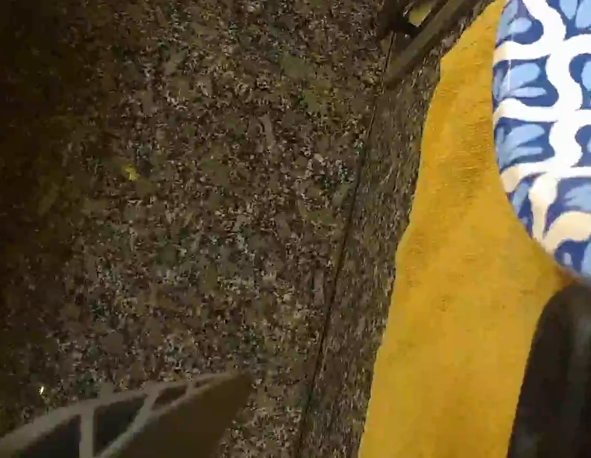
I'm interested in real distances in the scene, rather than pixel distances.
Quick check: how far is point 532,324 from point 157,335? Tell me briefly.
=> Straight-line distance, point 532,324 to point 157,335: 39.1 centimeters.
Can you estimate how far point 196,370 is from point 244,164? Tell me briefly.
=> The 3D distance between point 244,164 and point 196,370 comes to 20.4 centimeters.
farther from camera: point 467,261 or point 532,324? Use a full sentence.
=> Of the two, point 467,261 and point 532,324, the farther is point 467,261.
distance camera point 196,370
Tell me briefly.
=> The distance between the lens and point 196,370 is 49.7 centimeters.
What depth does the camera see point 320,241 at? Tell me briefly.
=> The distance from the camera to point 320,241 is 53.7 centimeters.
Please tell me the depth of point 89,59 as seen from the camera. Use a full sentence.
=> Relative to the camera, point 89,59 sits at a depth of 52.6 centimeters.
Roughly how far is point 320,241 from point 89,59 in the actual scene? Tell me briefly.
=> The straight-line distance between point 320,241 and point 89,59 is 29.0 centimeters.
How much distance separates the camera from point 244,164? Tell me briefly.
=> The camera is separated from point 244,164 by 53.6 centimeters.
